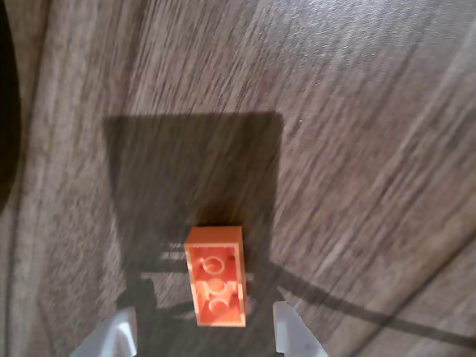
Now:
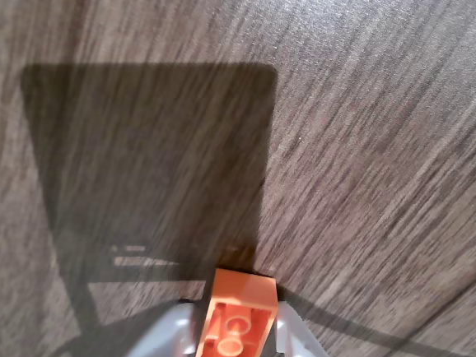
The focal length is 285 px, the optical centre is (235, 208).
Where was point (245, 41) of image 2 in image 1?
[255, 48]
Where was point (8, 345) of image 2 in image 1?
[71, 301]
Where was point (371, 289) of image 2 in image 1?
[370, 252]
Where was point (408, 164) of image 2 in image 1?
[392, 138]
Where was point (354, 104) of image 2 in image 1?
[342, 91]
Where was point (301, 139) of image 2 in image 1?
[301, 121]
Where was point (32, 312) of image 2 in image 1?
[93, 270]
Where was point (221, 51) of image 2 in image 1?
[238, 56]
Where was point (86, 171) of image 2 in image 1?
[139, 153]
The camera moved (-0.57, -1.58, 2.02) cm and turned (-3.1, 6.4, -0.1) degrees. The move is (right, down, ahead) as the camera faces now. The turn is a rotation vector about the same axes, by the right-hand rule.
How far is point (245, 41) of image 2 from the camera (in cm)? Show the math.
In image 1: (255, 48)
Lens distortion: small
With the camera's turn undone = (255, 48) rotated by (3.1, -6.4, 0.1) degrees = (224, 27)
Disparity in x = 224 − 245 = -21 px
Pixels from centre = 224 − 235 = -11 px
Depth = (focal length × move right − pixels from centre × move ahead) / disparity = (285 × (-0.57) − (-11) × 2.02) / (-21) = (-162.45 − (-22.22)) / (-21) = -140.23 / (-21) = 6.7 cm
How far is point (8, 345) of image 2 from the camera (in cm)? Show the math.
In image 1: (71, 301)
Lens distortion: small
With the camera's turn undone = (71, 301) rotated by (3.1, -6.4, 0.1) degrees = (29, 290)
Disparity in y = 290 − 345 = -55 px
Pixels from centre = 290 − 208 = 82 px
Depth = (focal length × move down − pixels from centre × move ahead) / disparity = (285 × (-1.58) − 82 × 2.02) / (-55) = (-450.3 − 165.64) / (-55) = -615.94 / (-55) = 11.2 cm
